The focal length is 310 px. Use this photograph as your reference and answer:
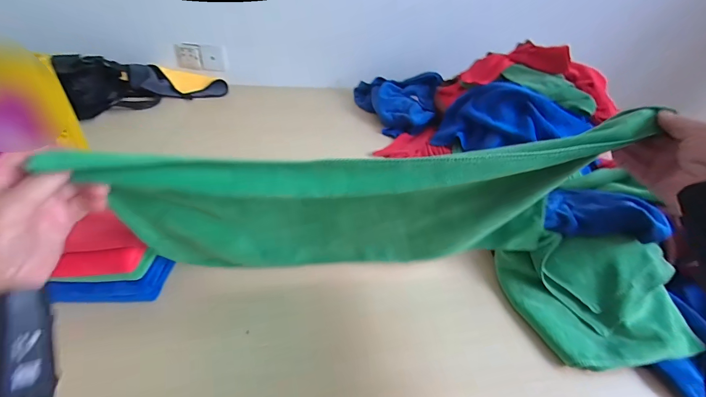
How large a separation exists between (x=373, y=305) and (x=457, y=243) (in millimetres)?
172

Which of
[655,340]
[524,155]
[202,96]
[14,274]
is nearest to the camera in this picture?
[14,274]

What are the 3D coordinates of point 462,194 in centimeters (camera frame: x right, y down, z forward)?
(16.4, -0.6, 46.7)

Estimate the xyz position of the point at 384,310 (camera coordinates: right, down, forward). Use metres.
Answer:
(0.052, 0.184, 0.515)

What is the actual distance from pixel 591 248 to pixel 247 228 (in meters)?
0.543

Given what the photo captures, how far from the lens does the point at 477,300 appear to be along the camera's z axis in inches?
21.08

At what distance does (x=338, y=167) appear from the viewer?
0.323 meters

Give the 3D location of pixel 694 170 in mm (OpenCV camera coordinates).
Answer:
(308, -25, 282)

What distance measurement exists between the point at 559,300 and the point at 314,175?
1.529ft

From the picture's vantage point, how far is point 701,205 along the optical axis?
0.805 ft

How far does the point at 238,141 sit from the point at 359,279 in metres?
0.585

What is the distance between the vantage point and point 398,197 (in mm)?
478

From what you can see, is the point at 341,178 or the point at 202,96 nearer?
the point at 341,178

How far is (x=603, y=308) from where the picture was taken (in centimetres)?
48.9

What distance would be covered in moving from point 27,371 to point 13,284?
0.071 m

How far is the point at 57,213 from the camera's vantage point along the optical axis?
0.902 ft

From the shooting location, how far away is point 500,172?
0.339 m

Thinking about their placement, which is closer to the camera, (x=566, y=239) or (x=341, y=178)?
(x=341, y=178)

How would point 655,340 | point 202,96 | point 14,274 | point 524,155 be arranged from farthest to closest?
point 202,96 > point 655,340 > point 524,155 > point 14,274

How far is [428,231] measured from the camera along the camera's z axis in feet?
1.667

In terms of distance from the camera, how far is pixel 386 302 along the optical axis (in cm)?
52.6

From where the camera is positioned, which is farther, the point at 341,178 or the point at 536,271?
the point at 536,271

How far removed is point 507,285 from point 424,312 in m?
0.160
